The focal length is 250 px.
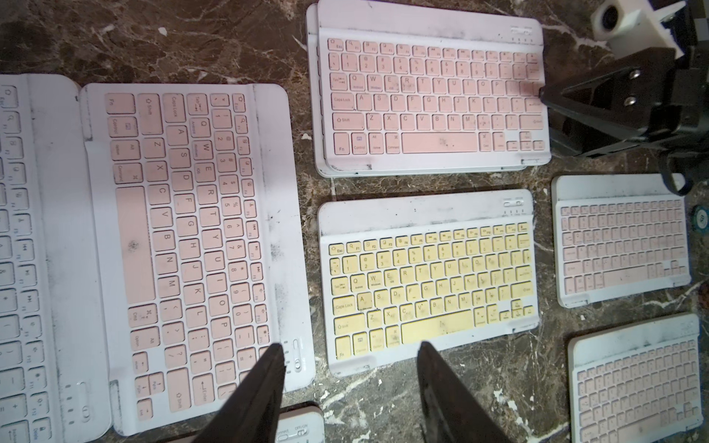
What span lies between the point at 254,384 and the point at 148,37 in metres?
0.25

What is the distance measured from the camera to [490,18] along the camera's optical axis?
0.27m

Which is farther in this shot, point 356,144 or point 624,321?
point 624,321

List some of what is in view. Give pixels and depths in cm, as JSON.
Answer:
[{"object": "yellow keyboard", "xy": [425, 283], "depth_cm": 25.5}, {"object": "top pink keyboard", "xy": [428, 87], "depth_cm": 24.7}, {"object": "turned pink keyboard", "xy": [191, 249], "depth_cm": 19.7}]

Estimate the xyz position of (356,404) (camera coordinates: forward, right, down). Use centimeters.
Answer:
(23.6, 0.7, 16.7)

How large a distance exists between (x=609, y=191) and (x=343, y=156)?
357mm

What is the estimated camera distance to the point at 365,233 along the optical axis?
0.24m

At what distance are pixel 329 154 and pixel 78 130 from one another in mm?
183

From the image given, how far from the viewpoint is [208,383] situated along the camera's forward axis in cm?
19.8

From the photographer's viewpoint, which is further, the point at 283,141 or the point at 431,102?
the point at 431,102

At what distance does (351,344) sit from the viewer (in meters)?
0.23

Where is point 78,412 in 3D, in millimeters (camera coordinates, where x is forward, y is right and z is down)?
(177, -193, 132)

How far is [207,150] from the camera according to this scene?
7.93 inches

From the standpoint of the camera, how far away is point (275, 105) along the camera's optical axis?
0.22m

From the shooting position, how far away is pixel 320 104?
8.97 inches

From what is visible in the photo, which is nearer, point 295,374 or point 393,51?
point 295,374

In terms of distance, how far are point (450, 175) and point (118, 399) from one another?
0.34 metres

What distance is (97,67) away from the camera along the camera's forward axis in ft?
0.62
